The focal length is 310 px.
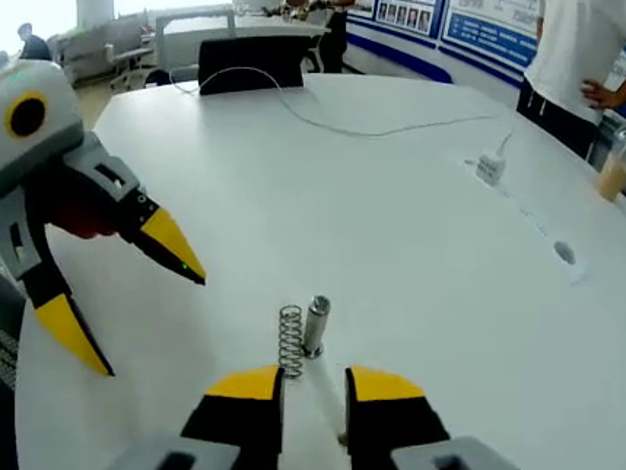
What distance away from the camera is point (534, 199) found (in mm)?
398

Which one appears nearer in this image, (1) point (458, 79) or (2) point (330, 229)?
(2) point (330, 229)

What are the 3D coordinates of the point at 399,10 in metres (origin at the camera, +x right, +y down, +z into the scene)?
(0.960, -2.491, 2.669)

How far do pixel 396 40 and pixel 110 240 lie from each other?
362.8 cm

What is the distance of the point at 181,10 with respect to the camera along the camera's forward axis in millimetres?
3177

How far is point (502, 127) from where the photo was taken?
641mm

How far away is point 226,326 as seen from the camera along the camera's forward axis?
21.1cm

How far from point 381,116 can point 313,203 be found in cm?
31.8

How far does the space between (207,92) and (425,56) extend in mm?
2851

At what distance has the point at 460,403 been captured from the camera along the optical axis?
0.580 ft

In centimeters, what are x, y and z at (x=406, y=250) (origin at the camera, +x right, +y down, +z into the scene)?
(9.0, 1.5, 28.7)

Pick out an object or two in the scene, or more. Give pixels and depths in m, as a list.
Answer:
- pin (317, 324): 0.171 m

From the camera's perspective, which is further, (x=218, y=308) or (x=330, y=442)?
(x=218, y=308)

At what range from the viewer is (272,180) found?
1.148 ft

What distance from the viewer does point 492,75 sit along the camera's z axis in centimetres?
193.2

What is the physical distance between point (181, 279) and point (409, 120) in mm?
503

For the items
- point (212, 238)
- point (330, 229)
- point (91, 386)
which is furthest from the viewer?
point (330, 229)

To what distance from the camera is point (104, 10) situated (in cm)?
263.1
